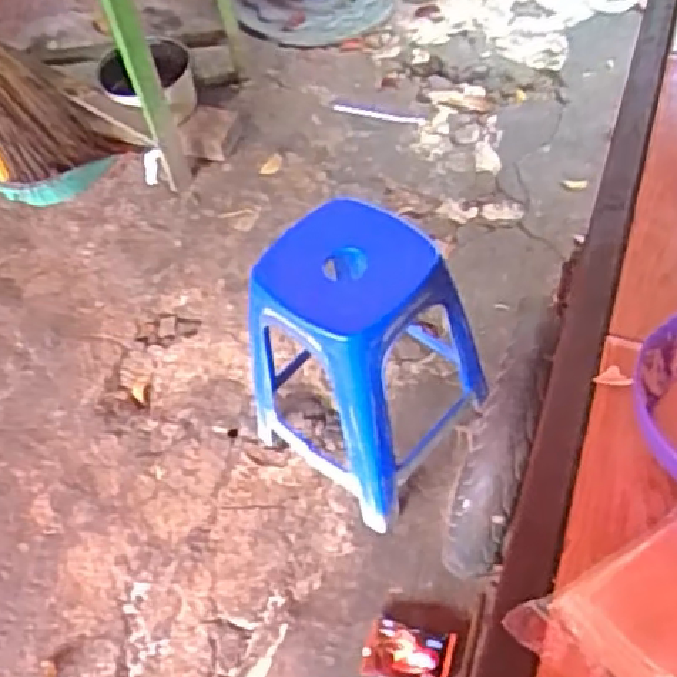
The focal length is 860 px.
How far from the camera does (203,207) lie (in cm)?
206.1

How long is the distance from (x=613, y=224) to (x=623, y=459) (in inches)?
9.90

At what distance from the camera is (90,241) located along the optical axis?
205.2 cm

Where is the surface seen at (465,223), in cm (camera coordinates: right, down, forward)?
(29.9, -27.2, 201.9)

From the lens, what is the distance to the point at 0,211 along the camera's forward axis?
7.016ft

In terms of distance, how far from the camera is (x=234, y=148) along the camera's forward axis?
7.250ft

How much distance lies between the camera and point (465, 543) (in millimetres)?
1196

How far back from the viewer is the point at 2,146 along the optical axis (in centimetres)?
209.1

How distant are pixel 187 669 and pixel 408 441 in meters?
0.554

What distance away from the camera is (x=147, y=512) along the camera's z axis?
5.229 ft

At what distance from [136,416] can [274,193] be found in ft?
2.333

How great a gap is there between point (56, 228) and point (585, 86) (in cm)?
139.7

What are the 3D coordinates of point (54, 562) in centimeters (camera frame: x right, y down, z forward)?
(-50.9, 40.2, 154.9)

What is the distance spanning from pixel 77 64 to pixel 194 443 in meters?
1.212

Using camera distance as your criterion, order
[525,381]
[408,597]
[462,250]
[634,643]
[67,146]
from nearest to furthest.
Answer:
[634,643]
[525,381]
[408,597]
[462,250]
[67,146]

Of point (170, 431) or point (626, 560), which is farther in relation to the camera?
point (170, 431)

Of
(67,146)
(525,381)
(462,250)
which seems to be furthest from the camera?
(67,146)

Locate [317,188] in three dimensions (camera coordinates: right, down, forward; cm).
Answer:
(-5.2, -36.8, 212.5)

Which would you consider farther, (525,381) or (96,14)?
(96,14)

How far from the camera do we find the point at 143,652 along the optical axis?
1455mm

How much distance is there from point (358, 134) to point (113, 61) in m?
0.666

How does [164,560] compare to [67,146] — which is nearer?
[164,560]

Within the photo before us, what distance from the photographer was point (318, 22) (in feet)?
8.329
